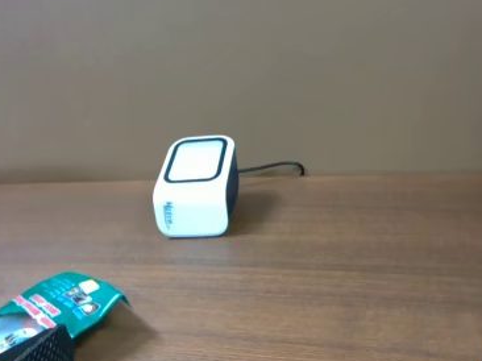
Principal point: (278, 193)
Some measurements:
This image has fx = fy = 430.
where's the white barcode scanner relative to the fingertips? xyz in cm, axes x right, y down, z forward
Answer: (-9.5, -3.5, 40.1)
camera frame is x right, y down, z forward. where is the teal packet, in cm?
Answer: (-18.2, 9.4, 37.0)
